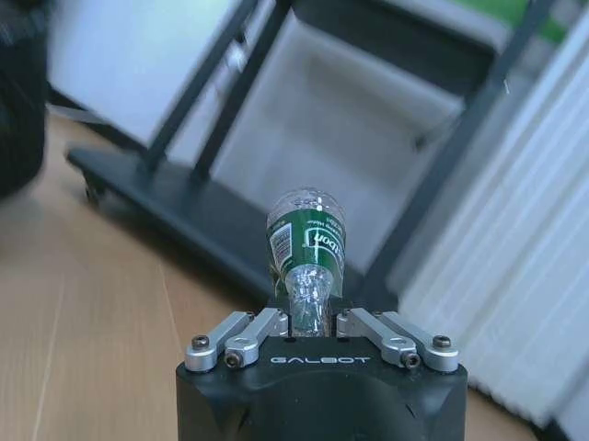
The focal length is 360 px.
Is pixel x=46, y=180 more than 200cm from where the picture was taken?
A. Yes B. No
B. No
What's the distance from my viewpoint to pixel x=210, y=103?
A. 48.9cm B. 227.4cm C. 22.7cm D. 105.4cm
D. 105.4cm
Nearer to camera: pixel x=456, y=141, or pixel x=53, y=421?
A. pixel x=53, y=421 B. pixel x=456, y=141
A. pixel x=53, y=421
